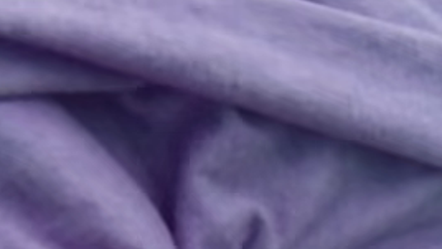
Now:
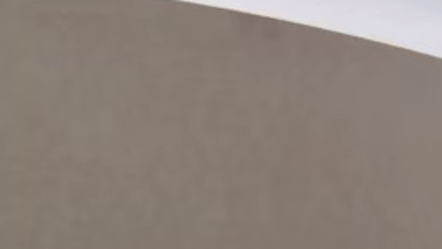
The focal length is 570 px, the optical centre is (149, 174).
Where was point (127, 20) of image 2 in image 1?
out of view
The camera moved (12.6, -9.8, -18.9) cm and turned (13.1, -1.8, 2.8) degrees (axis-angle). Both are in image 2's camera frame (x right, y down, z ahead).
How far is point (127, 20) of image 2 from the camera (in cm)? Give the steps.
In image 1: out of view, so can't triangulate
Estimated depth: about 42.4 cm
